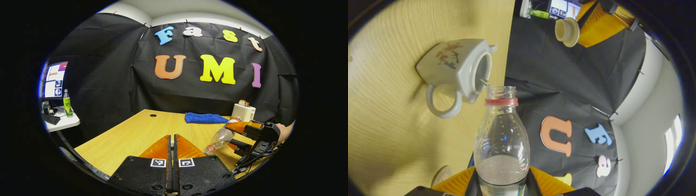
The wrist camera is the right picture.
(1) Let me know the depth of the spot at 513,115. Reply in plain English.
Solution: I'd say 4.2 inches.
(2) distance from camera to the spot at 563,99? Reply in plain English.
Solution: Estimated at 32.5 inches.
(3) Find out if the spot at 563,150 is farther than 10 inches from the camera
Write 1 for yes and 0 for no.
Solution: 1
